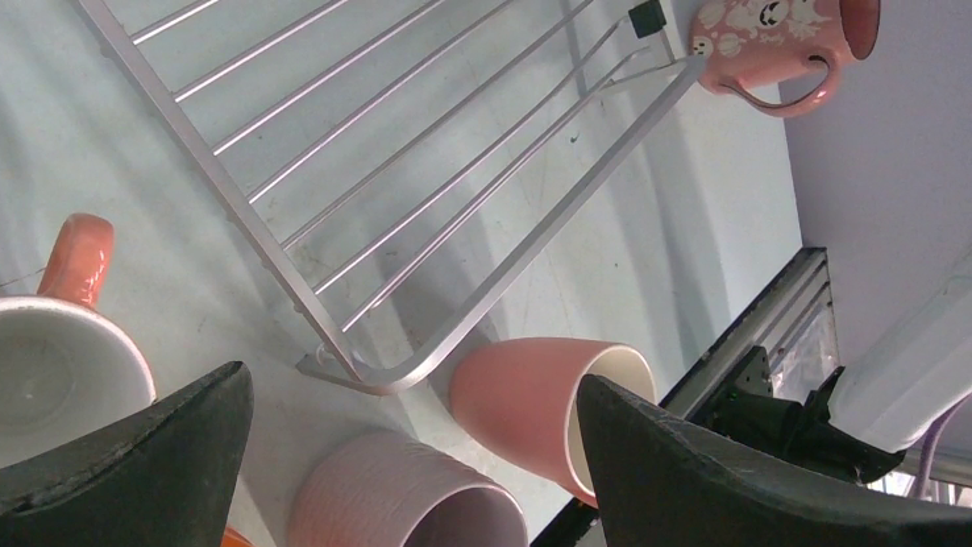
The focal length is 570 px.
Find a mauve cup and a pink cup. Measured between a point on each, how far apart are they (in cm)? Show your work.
Mauve cup: pixel (408, 530), depth ≈ 24.1 cm
Pink cup: pixel (514, 388), depth ≈ 31.1 cm
Offset in the image plane ≈ 7.7 cm
Depth offset = 31.1 - 24.1 = 7.0 cm
Total distance = sqrt(offset in the image plane^2 + depth offset^2) = sqrt(7.7^2 + 7.0^2) = 10.4 cm
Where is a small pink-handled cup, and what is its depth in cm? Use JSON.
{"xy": [17, 374], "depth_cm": 22.2}
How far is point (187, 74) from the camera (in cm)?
26.0
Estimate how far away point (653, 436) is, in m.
0.10
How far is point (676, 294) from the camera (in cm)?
52.0
